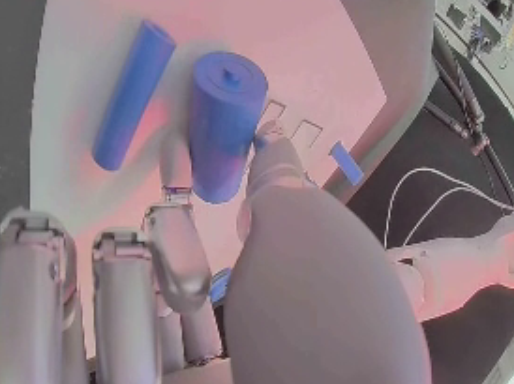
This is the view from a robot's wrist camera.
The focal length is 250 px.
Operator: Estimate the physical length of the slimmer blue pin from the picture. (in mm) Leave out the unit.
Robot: 50
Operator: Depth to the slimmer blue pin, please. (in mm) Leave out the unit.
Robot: 86
